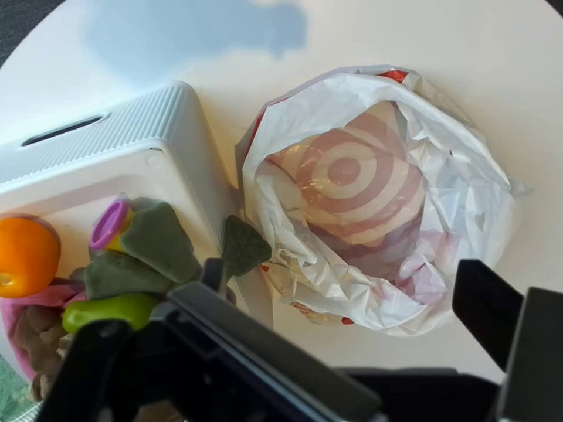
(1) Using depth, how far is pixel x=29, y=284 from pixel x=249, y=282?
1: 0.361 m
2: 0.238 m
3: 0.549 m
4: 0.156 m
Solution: 2
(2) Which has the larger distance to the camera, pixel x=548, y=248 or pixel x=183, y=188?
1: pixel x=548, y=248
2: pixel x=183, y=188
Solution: 1
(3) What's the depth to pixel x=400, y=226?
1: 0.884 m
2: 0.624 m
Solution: 2
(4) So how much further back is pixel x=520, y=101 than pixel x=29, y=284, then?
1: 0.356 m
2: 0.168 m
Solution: 2
